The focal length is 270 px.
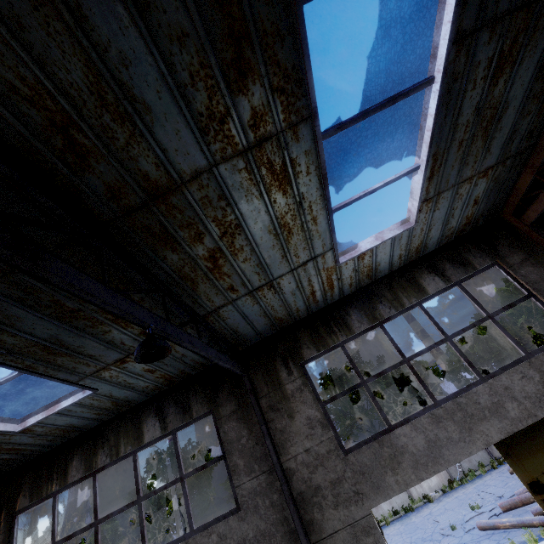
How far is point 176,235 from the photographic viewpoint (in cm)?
401

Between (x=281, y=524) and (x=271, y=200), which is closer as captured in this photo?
(x=271, y=200)

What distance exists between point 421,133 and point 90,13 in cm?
465

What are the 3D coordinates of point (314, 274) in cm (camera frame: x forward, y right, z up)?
(608, 96, -7)

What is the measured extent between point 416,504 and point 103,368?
810 inches

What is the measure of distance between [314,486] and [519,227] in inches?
313

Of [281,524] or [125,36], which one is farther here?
[281,524]

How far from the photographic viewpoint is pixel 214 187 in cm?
370

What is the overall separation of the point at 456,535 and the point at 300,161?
55.5 ft

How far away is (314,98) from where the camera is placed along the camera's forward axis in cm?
332

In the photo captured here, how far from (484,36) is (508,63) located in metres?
0.81

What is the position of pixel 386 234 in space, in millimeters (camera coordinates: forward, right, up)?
(6129, 2576, 852)

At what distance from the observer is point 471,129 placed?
4719mm

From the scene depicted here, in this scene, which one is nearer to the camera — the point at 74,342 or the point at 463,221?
the point at 74,342

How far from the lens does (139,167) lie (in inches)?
125

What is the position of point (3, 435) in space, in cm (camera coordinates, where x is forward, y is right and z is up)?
(598, -590, -360)

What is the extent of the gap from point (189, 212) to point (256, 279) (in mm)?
2052

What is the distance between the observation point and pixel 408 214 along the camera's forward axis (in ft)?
19.9

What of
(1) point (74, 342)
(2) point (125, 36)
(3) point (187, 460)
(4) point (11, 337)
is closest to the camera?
(2) point (125, 36)

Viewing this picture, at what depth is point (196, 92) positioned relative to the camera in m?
2.86

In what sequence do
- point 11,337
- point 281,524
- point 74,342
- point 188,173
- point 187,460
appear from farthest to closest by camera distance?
point 187,460 → point 281,524 → point 74,342 → point 11,337 → point 188,173

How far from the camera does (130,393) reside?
672 cm

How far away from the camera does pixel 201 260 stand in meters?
4.54
